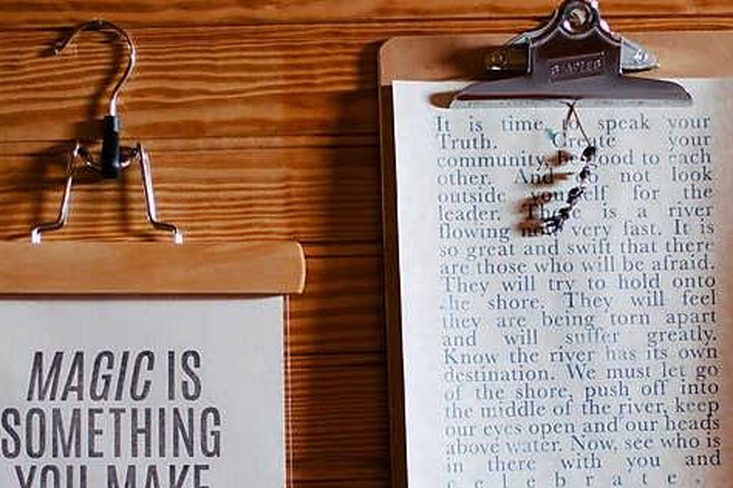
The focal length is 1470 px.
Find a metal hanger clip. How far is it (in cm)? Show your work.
Position in the image: (107, 144)
Edges: (102, 20), (152, 227)
Apparent span = √((152 − 102)² + (227 − 20)²) = 213 px
Physical span ≈ 12.5 cm
Depth = focal length × physical span ÷ apparent span = 1470 × 12.5 ÷ 213 = 86.3 cm
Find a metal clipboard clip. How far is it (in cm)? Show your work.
Position in the image: (571, 65)
Edges: (453, 96), (688, 93)
Apparent span = √((688 − 453)² + (96 − 93)²) = 235 px
Physical span ≈ 13.9 cm
Depth = focal length × physical span ÷ apparent span = 1470 × 13.9 ÷ 235 = 86.9 cm
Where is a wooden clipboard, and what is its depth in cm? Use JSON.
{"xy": [467, 68], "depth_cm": 87.8}
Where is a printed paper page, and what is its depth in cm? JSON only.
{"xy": [579, 323], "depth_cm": 87.5}
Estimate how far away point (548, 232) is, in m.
0.873
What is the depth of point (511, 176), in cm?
87.4
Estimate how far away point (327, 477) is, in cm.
87.8
